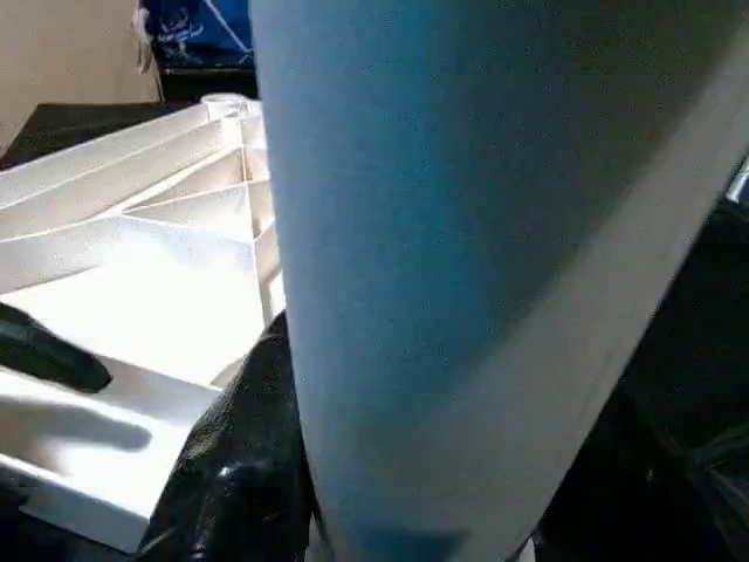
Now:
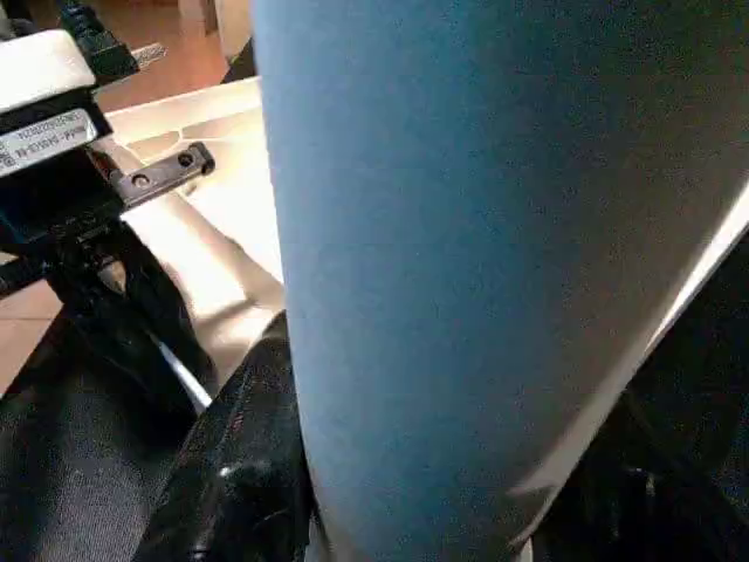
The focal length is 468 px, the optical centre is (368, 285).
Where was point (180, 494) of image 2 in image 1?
on the gripper
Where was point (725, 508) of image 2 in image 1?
on the gripper
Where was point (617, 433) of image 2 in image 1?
on the gripper
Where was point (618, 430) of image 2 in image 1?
on the gripper
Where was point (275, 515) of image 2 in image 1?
on the gripper
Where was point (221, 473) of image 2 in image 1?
on the gripper
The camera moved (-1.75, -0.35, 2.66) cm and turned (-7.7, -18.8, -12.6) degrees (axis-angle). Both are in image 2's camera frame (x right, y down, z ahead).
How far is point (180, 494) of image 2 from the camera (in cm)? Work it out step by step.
Match in image 1: it moves with the camera, so can't triangulate
Depth by eye ~ 6.3 cm
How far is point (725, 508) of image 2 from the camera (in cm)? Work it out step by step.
Match in image 1: it moves with the camera, so can't triangulate
Depth by eye ~ 6.0 cm
